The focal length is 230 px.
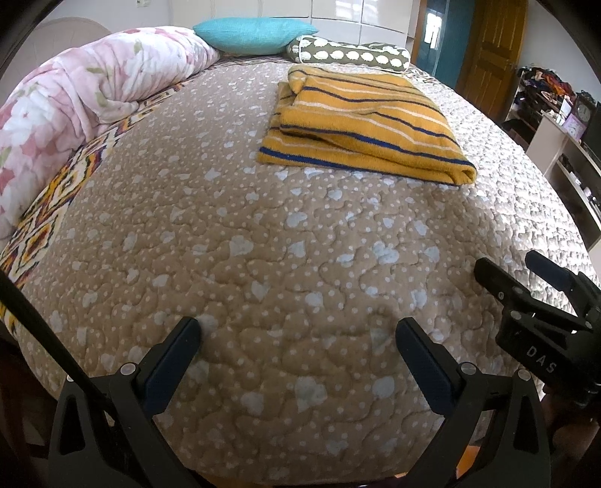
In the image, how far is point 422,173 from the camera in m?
0.190

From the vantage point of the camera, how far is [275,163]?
0.198m

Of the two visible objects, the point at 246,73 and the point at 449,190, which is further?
the point at 246,73

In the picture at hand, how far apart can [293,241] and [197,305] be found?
0.237 ft

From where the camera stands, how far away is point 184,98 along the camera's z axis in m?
0.351

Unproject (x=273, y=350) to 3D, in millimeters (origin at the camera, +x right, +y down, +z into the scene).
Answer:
(-13, 50, 108)

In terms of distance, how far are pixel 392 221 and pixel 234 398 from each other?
0.153 meters

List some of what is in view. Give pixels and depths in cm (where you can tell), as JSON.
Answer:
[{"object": "teal pillow", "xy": [255, 36]}, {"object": "pink floral duvet", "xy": [75, 98]}, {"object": "green patterned bolster", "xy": [349, 56], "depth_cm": 52.8}, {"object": "brown quilted bed", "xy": [282, 262], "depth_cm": 13.9}]

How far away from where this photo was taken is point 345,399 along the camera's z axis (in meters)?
0.096

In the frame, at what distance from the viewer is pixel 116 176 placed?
0.664 feet

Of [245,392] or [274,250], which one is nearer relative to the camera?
[245,392]

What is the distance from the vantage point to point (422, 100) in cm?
20.5

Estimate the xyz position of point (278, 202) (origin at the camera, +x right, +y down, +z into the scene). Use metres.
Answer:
(-0.016, -0.037, 0.172)

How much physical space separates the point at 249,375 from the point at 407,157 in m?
0.206

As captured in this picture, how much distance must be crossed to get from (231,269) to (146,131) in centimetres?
30.3

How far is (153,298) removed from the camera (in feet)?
0.388

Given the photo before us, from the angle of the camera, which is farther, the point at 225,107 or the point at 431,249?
the point at 225,107

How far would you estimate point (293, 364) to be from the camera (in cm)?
10.5
